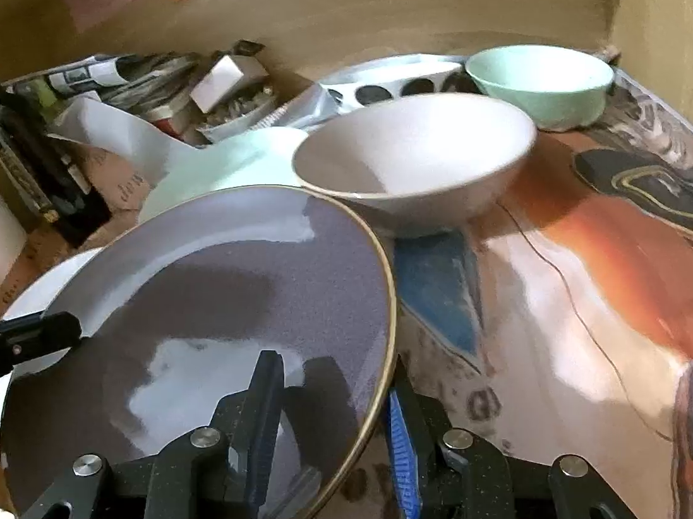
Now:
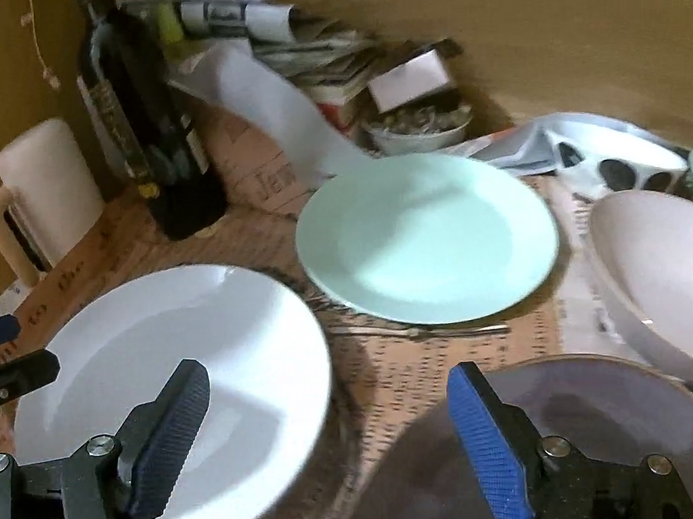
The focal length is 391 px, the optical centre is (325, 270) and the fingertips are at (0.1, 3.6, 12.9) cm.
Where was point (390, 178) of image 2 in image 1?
[211, 161]
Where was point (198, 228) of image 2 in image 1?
[89, 235]
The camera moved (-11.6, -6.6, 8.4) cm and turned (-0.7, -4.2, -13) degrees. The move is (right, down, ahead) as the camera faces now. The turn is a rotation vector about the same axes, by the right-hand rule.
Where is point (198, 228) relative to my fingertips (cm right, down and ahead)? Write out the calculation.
In image 1: (89, 235)
Lens distortion: too large to triangulate
Estimated depth ≈ 33.5 cm
Right of the camera ≈ -11.4 cm
Down from the camera ≈ -3.7 cm
From the fingertips = (right, down, depth) - fingertips = (-11.4, -3.7, 33.5) - (0.1, 3.6, 12.9) = (-11.5, -7.3, 20.6) cm
If I closed now, would that point be between the fingertips? no
